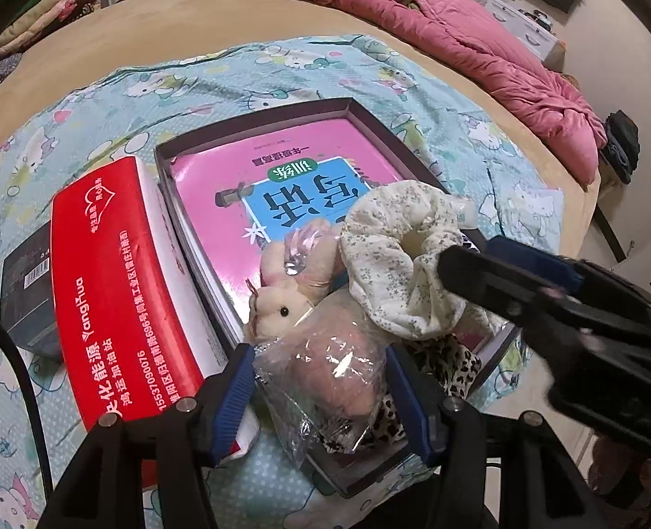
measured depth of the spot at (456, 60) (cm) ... 50
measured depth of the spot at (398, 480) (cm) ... 16
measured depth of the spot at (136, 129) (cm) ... 26
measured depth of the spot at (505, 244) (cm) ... 13
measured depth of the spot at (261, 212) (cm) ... 23
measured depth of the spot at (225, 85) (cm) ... 31
